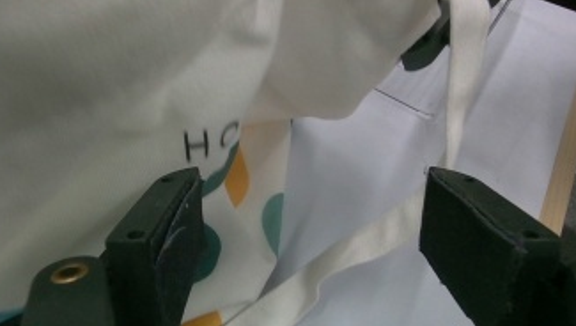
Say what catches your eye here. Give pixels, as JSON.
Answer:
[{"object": "printed cloth", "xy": [78, 64]}]

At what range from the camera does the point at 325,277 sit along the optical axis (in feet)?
0.809

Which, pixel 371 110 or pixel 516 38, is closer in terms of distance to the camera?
pixel 371 110

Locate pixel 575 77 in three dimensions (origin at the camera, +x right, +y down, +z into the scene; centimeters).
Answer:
(30.3, -9.1, 41.5)

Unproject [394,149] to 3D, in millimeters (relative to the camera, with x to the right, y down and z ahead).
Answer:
(88, -11, 321)

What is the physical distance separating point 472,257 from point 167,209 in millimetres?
63

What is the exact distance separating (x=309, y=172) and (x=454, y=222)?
8.30 inches

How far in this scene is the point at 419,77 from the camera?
1.249ft

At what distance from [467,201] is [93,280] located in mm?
74

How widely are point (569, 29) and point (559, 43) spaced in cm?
4.0

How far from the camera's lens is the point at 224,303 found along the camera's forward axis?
8.48 inches

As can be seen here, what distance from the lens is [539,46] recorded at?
0.441 m

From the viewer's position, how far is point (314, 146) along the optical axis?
311mm

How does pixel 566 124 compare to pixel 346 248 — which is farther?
pixel 566 124

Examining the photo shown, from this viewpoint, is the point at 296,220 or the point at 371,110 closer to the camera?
the point at 296,220

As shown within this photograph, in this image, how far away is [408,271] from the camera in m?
0.258

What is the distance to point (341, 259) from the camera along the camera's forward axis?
25.1 cm

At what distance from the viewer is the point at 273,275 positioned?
244mm
